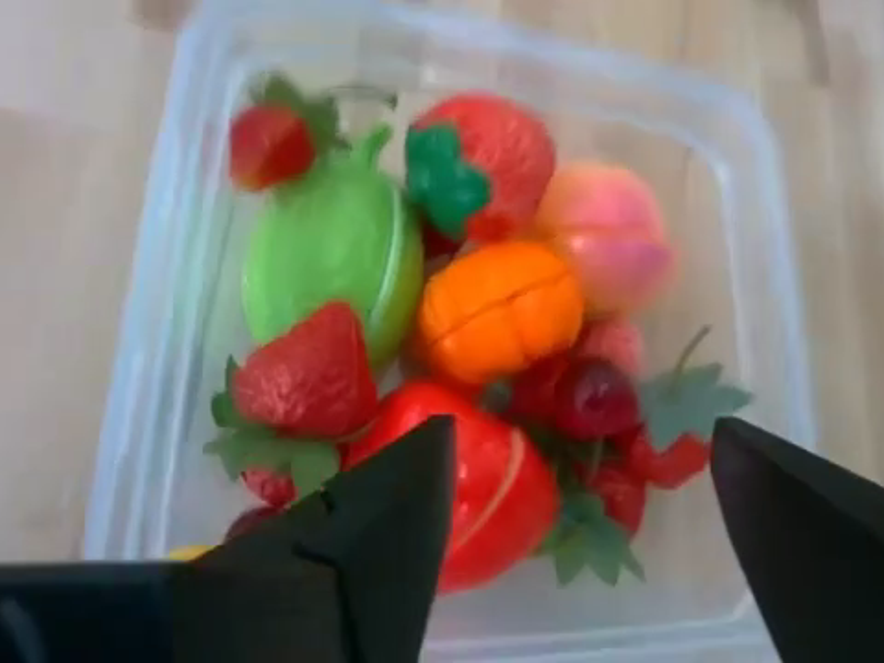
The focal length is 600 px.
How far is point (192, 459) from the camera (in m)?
0.18
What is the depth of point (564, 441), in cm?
17.6
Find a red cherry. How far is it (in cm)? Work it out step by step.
Location: (597, 411)
Opposite edges: (555, 398), (636, 398)
Span in pixels = 636 - 555 = 81 px
Actual span ≈ 2.4 cm
Distance = focal length * actual span / span in pixels = 600 * 2.4 / 81 = 17.8 cm
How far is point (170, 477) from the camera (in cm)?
17.4
